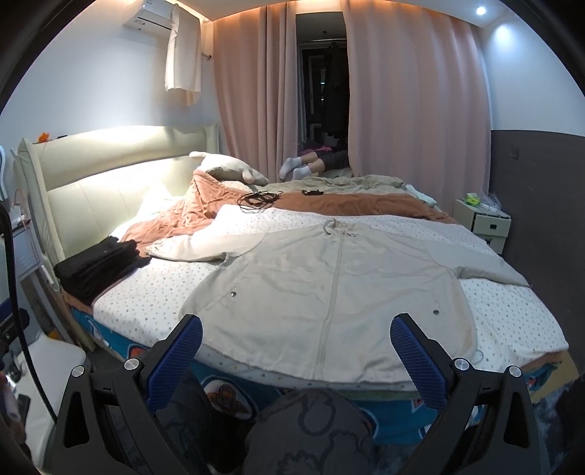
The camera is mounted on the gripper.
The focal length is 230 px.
- What is the depth separation between the spot at (439, 132) and the spot at (345, 111), the farther of the two? Roughly is fine.
- 0.4 meters
- What's the camera's distance to the spot at (434, 114)?
Options: 1.3 meters | 2.1 meters
- 1.3 meters
- Find the depth of the spot at (370, 152).
Options: 1.6 meters | 3.0 meters
- 1.6 meters
- Range to the spot at (257, 154)?
Options: 1.8 meters | 3.8 meters | 16.3 meters | 7.9 meters
- 1.8 meters
